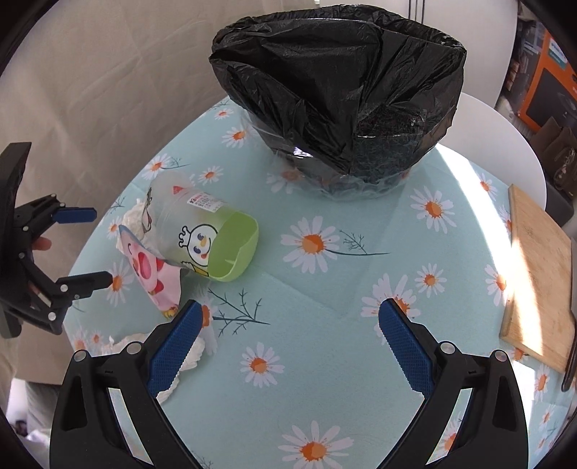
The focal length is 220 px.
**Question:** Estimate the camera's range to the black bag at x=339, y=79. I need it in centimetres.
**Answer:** ~10.3 cm

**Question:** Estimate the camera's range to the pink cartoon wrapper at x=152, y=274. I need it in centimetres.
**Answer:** ~16.7 cm

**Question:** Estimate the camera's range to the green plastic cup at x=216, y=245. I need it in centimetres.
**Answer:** ~16.7 cm

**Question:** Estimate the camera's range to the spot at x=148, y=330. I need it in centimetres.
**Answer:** ~19.9 cm

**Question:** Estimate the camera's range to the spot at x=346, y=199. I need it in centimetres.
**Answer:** ~23.4 cm

